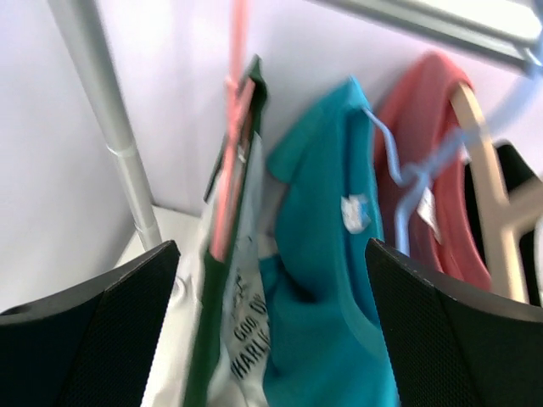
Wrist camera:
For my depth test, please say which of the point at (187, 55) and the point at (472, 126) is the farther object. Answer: the point at (187, 55)
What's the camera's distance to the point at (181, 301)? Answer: about 56.6 cm
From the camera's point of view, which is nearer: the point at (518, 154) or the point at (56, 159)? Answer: the point at (518, 154)
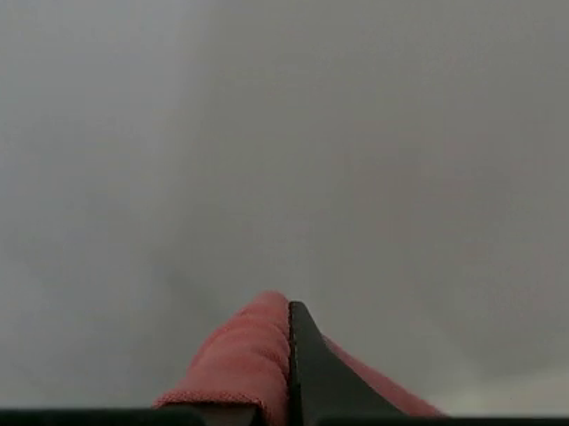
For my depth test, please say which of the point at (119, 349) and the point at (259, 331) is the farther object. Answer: the point at (119, 349)
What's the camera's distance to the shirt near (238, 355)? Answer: about 10.4 cm
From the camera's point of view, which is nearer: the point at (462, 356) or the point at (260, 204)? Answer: the point at (260, 204)
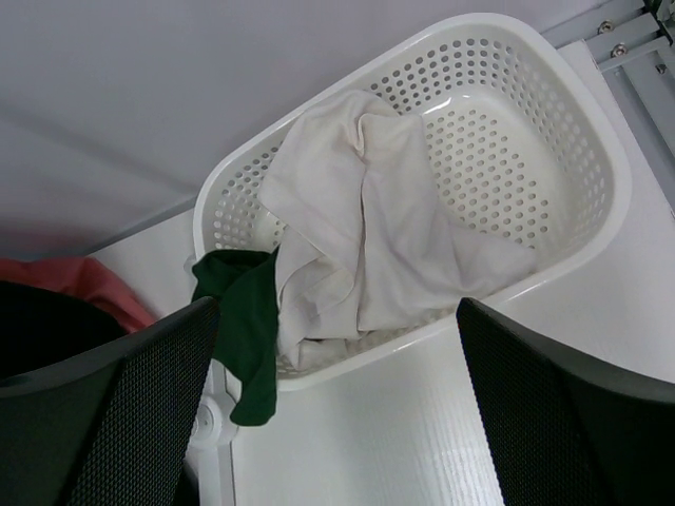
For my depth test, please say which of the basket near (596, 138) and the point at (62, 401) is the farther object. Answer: the basket near (596, 138)
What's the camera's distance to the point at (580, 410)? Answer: about 7.5 cm
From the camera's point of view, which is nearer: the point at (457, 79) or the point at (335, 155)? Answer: the point at (335, 155)
